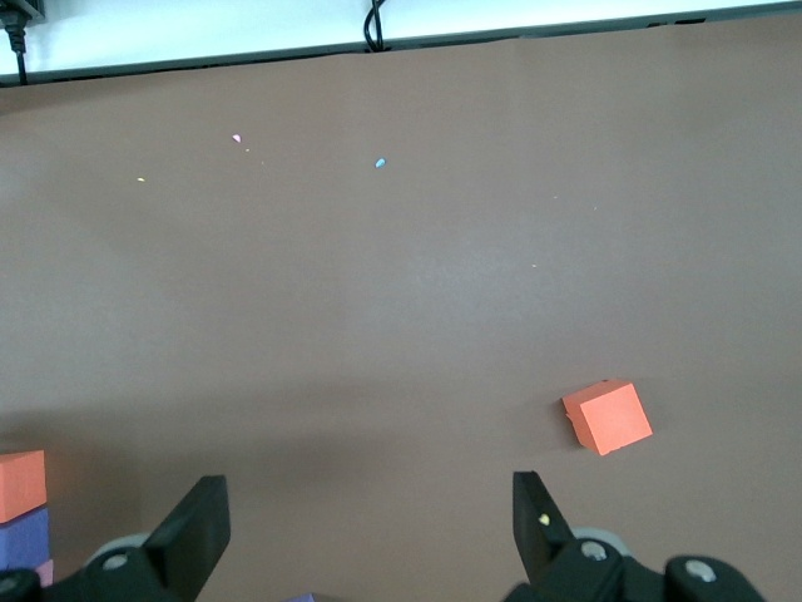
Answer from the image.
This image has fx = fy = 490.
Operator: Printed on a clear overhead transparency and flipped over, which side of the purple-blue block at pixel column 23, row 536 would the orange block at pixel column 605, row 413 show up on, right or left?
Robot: left
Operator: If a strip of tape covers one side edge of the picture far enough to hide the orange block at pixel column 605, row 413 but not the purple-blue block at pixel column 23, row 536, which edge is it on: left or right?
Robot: right
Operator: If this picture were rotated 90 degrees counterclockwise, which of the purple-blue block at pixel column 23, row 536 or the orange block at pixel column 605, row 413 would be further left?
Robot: the orange block
